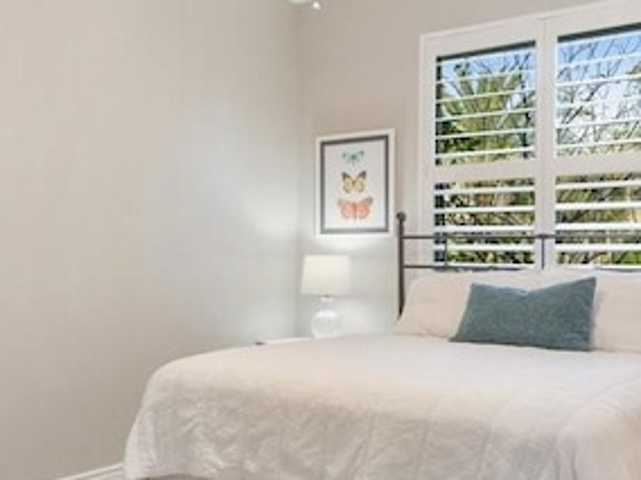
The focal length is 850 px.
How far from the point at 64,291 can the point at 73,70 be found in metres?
0.96

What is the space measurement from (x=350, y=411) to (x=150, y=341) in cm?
192

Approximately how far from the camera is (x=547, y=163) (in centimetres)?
433

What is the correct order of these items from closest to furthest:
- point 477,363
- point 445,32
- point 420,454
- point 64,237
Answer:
point 420,454
point 477,363
point 64,237
point 445,32

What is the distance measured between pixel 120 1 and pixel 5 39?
2.40ft

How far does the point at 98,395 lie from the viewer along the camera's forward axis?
12.2 feet

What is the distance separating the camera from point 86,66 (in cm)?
370

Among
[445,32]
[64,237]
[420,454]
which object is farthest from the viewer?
[445,32]

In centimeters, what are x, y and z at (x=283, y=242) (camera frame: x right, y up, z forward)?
(-23, -2, 498)

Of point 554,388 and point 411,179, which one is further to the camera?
point 411,179

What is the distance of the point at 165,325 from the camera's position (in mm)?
4110

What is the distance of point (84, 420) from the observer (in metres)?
3.65

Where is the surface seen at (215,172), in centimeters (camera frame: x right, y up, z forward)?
(-56, 35, 447)

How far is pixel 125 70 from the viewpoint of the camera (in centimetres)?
392

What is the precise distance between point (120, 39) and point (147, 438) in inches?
79.5

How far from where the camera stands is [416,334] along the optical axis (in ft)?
12.5

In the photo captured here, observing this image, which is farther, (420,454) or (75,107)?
(75,107)

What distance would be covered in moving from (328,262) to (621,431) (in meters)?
2.58

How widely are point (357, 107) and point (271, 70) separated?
1.73ft

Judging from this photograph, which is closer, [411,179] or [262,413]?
[262,413]

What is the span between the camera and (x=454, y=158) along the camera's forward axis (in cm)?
461

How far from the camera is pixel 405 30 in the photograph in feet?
15.6

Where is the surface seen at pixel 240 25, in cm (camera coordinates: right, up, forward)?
(-45, 115, 470)
